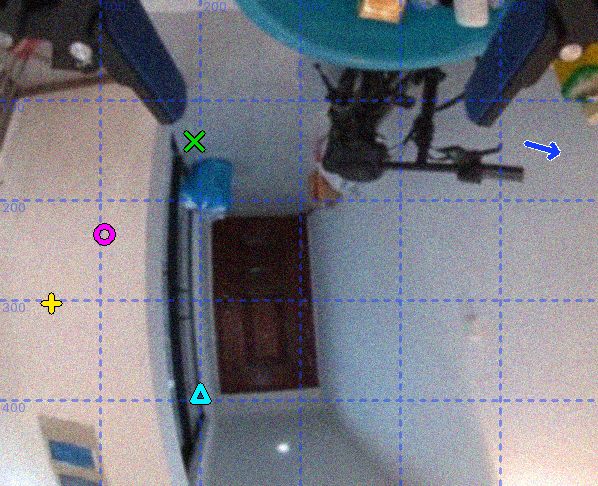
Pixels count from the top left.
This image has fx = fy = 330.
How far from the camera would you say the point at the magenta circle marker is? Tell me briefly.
Estimated at 1.22 m.
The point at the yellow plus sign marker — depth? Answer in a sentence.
It's 1.12 m away.
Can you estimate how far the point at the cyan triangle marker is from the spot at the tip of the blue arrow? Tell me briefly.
approx 3.09 m
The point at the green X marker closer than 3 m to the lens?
yes
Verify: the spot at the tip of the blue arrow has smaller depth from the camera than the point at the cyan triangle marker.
yes
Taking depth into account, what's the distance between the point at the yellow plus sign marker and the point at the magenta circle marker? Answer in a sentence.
They're about 0.40 m apart.
